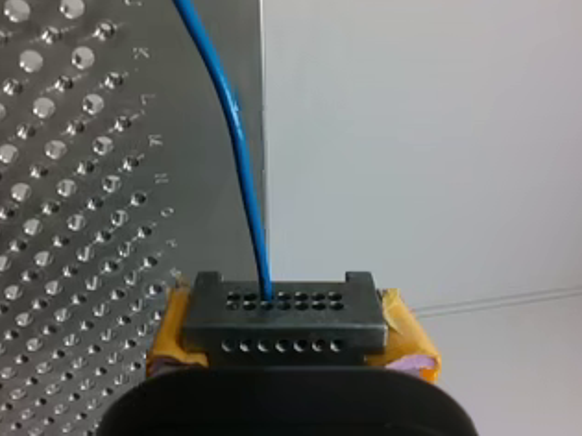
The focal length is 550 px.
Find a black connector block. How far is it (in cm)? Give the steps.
Location: (287, 316)
Edges: (185, 318), (383, 318)
Size in the image = 383 − 185 = 198 px
Physical size ≈ 4.0 cm
Depth = focal length × physical size ÷ size in the image = 550 × 4.0 ÷ 198 = 11.1 cm
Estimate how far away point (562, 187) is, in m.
1.19
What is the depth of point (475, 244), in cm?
123.4
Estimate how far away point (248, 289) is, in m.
0.12
